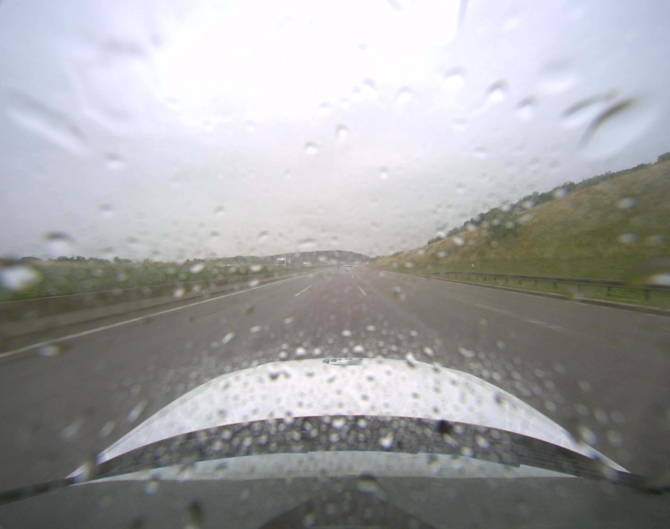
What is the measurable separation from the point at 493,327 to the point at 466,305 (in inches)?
120

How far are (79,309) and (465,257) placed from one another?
3429 centimetres

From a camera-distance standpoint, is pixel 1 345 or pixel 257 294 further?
pixel 257 294

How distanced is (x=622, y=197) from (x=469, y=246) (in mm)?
17924

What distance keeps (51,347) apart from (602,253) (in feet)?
77.2

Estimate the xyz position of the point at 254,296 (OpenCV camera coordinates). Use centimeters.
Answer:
(-422, 164, 1245)

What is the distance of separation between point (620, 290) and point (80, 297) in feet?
63.1

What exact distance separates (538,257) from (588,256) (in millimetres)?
4101

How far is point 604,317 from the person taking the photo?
6.78 m

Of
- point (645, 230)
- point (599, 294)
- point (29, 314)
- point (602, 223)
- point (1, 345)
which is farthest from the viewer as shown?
point (602, 223)

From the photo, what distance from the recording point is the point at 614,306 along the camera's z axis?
346 inches

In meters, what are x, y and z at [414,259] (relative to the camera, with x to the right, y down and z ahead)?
(17.14, -0.72, 57.25)

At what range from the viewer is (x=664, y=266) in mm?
11335

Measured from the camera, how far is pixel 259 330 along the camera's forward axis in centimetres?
587

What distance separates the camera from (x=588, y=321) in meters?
6.35

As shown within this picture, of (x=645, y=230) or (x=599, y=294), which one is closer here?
(x=599, y=294)

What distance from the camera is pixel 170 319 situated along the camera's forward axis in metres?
7.19

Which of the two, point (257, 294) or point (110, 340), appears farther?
point (257, 294)

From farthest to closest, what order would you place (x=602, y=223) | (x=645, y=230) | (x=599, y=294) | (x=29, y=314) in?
(x=602, y=223) → (x=645, y=230) → (x=599, y=294) → (x=29, y=314)

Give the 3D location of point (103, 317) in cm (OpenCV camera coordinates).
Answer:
(-709, 163, 754)

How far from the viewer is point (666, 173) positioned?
18.0 metres

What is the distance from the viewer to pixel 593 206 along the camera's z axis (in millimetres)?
20503

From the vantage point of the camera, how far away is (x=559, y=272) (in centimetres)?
1638
